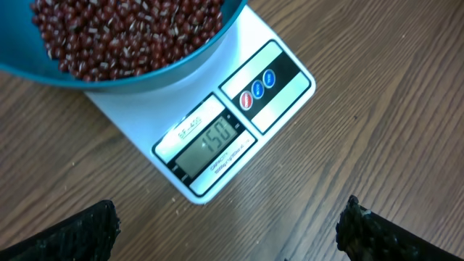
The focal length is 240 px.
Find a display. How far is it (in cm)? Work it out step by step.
Location: (205, 148)
Endpoints: (183, 169), (229, 124)
Span in the image = sqrt((229 - 183)^2 + (169 - 124)^2) = 64 px
Real span: about 5.2 cm
Depth = focal length * real span / span in the image = 240 * 5.2 / 64 = 19.5 cm
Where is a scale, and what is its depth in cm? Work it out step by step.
Location: (199, 123)
Endpoints: (142, 152), (269, 28)
Span in the image = sqrt((269 - 142)^2 + (152 - 28)^2) = 177 px
Real span: about 15.2 cm
Depth = focal length * real span / span in the image = 240 * 15.2 / 177 = 20.6 cm
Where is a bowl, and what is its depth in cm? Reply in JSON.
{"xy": [26, 61], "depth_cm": 13.5}
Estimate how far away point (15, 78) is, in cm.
19.9
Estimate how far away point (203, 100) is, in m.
0.193
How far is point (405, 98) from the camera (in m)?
0.239
